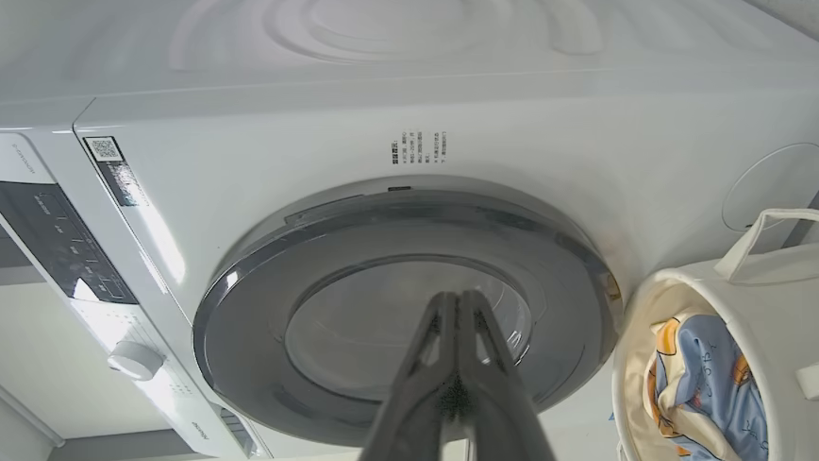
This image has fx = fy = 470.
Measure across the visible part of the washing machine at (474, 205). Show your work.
True size ≈ 81.5 cm
Edges: (2, 225), (815, 191)
Size in the image = √((815 − 2)² + (225 − 191)²) = 814 px
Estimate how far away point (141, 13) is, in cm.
52.3
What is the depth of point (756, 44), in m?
0.482
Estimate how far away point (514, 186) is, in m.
0.436
